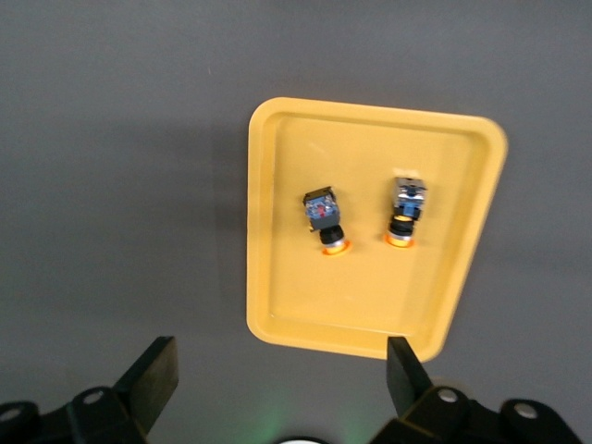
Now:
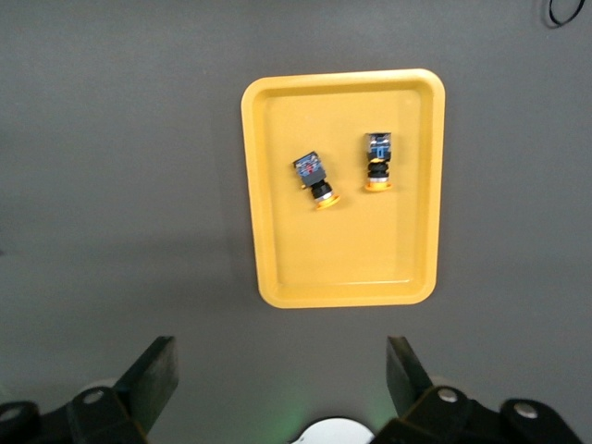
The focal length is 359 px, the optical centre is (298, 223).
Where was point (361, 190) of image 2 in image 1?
[377, 237]
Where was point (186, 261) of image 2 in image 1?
[170, 277]
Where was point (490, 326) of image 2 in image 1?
[488, 390]
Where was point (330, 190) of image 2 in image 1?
[341, 236]
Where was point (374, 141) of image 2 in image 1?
[404, 194]
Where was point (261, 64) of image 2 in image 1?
[281, 73]
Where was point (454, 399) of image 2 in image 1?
on the gripper
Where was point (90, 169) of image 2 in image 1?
[66, 163]
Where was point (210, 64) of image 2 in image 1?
[217, 63]
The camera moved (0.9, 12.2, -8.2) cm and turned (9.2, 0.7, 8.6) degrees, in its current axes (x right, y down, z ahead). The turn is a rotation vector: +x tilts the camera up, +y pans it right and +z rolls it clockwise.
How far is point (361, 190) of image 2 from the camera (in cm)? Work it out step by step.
Match in image 1: (377, 237)
Lens distortion: small
Without the rotation = (377, 237) rotated by (-9.2, -0.7, -8.6) degrees = (379, 283)
Parallax in y = 283 - 190 = 93 px
Pixels from centre = 283 - 223 = 60 px
Depth = (focal length * move down - pixels from centre * move ahead) / parallax = (359 * 12.2 - 60 * (-8.2)) / 93 = (4379.8 - (-492)) / 93 = 4871.8 / 93 = 52.4 cm
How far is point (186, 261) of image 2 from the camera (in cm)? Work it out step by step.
Match in image 1: (170, 277)
Lens distortion: small
Without the rotation = (170, 277) rotated by (-9.2, -0.7, -8.6) degrees = (174, 358)
Parallax in y = 358 - 261 = 97 px
Pixels from centre = 358 - 223 = 135 px
Depth = (focal length * move down - pixels from centre * move ahead) / parallax = (359 * 12.2 - 135 * (-8.2)) / 97 = (4379.8 - (-1107)) / 97 = 5486.8 / 97 = 56.6 cm
